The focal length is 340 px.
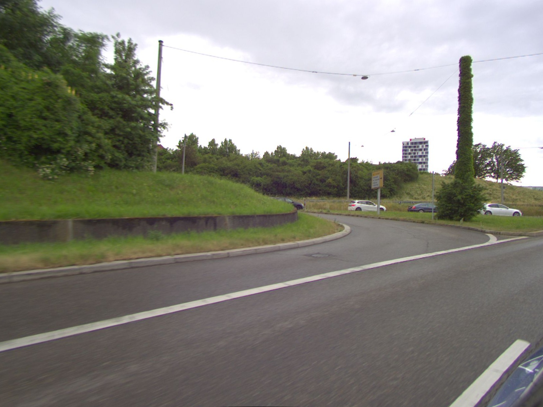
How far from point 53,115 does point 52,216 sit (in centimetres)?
463

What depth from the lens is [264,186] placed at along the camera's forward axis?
201 feet

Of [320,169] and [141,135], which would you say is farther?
[320,169]

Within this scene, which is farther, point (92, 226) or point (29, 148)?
point (29, 148)

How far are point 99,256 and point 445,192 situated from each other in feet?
80.6

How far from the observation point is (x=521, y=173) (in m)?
77.6

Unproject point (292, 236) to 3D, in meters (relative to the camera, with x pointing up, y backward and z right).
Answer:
(-1.14, -12.07, 0.73)

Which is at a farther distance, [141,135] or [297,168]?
[297,168]

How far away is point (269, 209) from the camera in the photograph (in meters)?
14.0

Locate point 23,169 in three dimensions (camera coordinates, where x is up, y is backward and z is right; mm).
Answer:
(1076, -10728, -8121)

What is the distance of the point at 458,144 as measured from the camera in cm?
2540

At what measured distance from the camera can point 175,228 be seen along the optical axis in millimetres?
10502

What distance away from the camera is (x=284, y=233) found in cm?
1211

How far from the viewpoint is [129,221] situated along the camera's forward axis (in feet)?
31.3

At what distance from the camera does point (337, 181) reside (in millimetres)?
62678

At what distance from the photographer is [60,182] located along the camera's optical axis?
10954 mm

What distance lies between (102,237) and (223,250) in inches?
130

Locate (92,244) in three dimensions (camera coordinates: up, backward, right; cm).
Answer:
(-96, -801, -434)

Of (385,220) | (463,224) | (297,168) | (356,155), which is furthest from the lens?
(356,155)

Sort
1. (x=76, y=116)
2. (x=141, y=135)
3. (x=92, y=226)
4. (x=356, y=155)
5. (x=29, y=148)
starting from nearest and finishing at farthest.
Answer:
(x=92, y=226) < (x=29, y=148) < (x=76, y=116) < (x=141, y=135) < (x=356, y=155)

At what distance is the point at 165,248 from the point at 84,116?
7.07m

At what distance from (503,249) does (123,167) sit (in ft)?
47.2

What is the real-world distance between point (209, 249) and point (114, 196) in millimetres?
4699
